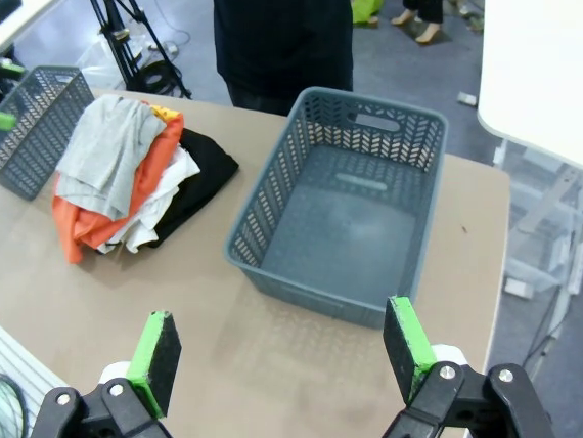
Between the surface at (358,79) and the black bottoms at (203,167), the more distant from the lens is the surface at (358,79).
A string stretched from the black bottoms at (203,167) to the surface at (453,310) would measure 17.7 inches.
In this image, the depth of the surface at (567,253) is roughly 49.0 inches.
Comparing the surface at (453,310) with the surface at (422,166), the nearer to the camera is the surface at (453,310).
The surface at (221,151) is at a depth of 24.6 inches.
